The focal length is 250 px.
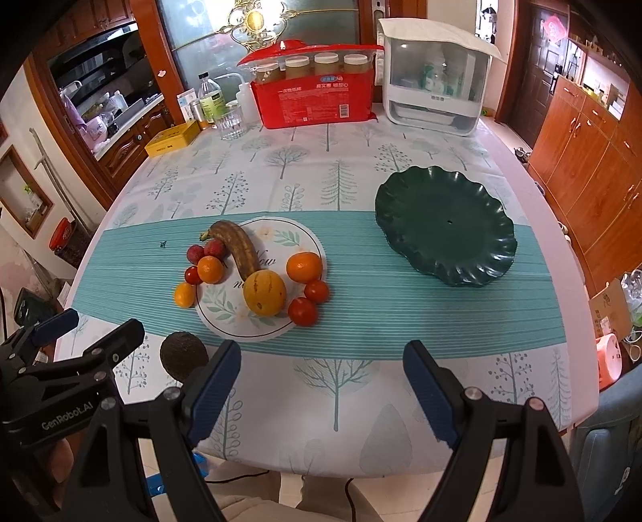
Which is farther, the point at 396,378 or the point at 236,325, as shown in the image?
the point at 236,325

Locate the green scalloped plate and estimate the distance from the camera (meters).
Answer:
(445, 237), 0.331 meters

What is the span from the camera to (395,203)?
36.0 cm

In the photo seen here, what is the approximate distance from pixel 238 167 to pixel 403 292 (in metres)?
0.425

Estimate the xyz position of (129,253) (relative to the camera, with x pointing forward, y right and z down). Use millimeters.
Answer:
(393, -400, -47)

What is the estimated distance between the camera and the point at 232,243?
13.04 inches

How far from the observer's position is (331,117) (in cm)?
52.8

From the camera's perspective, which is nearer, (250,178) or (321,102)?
(250,178)

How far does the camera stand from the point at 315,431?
9.13 inches

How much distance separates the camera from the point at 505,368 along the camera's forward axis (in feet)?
0.772

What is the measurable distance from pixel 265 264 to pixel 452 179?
1.179 ft

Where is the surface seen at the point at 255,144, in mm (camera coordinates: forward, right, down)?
(524, -162, -323)

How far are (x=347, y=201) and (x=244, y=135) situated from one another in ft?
1.292

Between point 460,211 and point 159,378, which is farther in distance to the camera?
point 460,211

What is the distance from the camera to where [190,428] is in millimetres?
63

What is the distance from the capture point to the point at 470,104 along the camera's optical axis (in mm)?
397

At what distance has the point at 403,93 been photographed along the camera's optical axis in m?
0.431

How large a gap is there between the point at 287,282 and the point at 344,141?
0.364m
